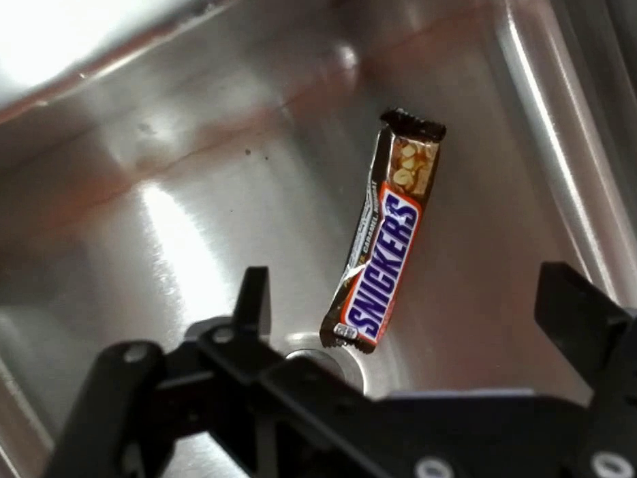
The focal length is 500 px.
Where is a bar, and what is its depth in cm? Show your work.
Pixel: (387, 239)
Opposite edges: (351, 345), (416, 117)
Size in pixels = √((416 − 351)² + (345 − 117)²) = 237 px
Actual size ≈ 12.2 cm
Depth = focal length × actual size ÷ size in pixels = 500 × 12.2 ÷ 237 = 25.7 cm
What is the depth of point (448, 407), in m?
0.091
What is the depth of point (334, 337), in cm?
26.5
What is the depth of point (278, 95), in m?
0.255
